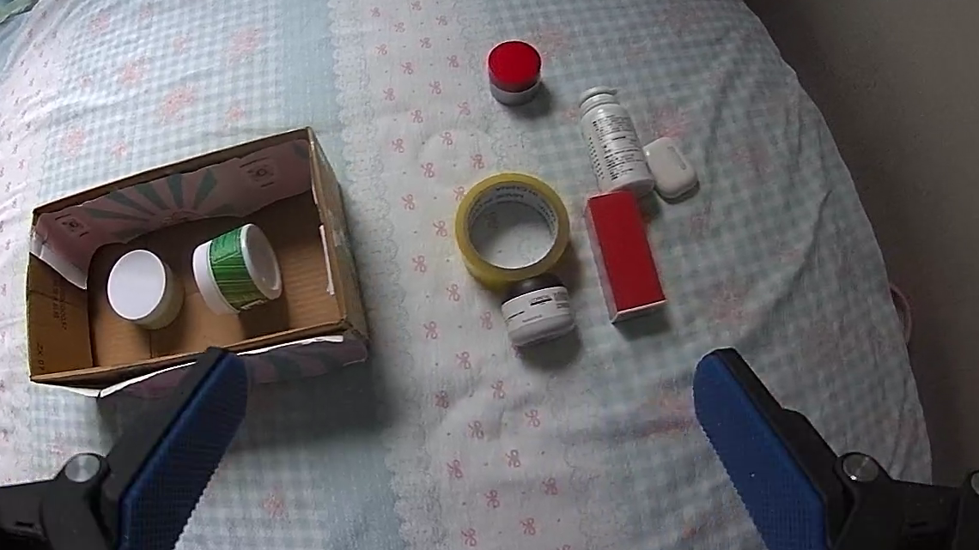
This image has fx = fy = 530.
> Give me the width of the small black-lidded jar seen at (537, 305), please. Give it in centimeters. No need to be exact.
Best guess: 5 centimeters.
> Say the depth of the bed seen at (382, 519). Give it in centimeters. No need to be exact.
Looks like 37 centimeters.
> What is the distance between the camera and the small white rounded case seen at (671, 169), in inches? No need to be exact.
Roughly 19 inches.
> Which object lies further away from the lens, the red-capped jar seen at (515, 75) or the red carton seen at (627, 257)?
That would be the red-capped jar.
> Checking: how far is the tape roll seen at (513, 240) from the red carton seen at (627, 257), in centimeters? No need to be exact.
It's about 11 centimeters.
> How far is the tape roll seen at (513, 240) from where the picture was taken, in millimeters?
It's roughly 476 millimeters from the lens.
